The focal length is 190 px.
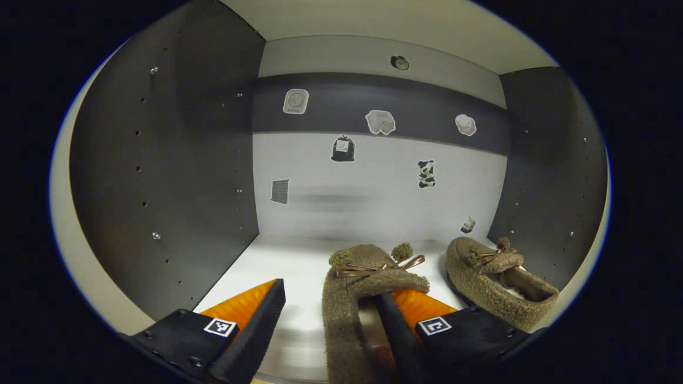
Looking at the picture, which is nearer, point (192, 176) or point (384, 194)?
point (192, 176)

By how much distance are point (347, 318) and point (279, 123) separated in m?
0.311

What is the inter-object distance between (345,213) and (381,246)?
0.342 ft

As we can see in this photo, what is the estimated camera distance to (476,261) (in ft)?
0.525

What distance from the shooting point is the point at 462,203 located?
327 millimetres

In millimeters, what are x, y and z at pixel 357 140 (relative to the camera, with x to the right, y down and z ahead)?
(26, -95, 292)

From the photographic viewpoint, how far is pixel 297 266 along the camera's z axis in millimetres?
265

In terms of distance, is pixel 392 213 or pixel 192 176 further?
pixel 392 213

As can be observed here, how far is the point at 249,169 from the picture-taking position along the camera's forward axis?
0.291 meters

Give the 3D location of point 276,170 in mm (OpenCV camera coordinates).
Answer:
(-112, -43, 309)

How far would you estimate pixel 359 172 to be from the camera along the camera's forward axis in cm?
31.0

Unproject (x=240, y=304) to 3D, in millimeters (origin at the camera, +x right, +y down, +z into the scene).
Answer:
(-63, 82, 86)

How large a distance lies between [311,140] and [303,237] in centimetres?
20.7

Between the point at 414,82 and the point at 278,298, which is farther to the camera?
the point at 414,82

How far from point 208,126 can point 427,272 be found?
1.263 feet

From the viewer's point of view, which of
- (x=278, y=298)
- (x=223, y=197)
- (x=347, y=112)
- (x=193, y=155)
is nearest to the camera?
(x=278, y=298)

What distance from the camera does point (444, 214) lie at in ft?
1.102

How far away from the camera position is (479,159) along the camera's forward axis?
0.966ft

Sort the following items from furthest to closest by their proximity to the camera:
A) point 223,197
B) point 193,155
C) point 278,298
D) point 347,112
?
point 347,112, point 223,197, point 193,155, point 278,298

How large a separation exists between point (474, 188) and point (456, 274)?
0.217 metres

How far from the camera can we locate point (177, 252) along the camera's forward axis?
12.3cm

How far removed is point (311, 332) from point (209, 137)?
0.272 meters

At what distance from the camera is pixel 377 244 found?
0.349 meters
